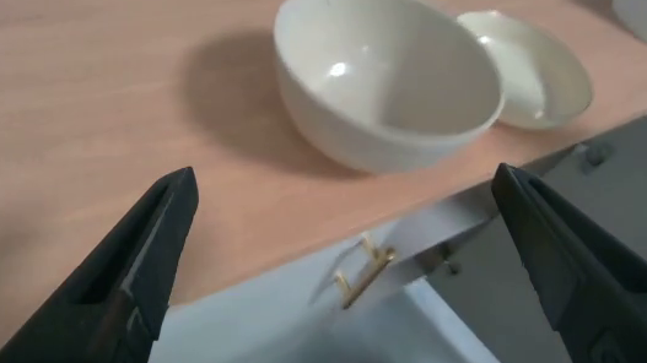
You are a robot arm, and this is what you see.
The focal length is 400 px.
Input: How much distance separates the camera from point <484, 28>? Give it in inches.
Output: Looks like 15.7 inches.
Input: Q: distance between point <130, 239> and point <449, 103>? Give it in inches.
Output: It's about 9.5 inches.
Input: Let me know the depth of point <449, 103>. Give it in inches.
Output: 11.2 inches.
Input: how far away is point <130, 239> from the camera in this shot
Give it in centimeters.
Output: I'd say 9.5 centimeters.
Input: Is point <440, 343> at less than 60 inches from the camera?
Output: yes
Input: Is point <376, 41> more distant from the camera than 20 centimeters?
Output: yes
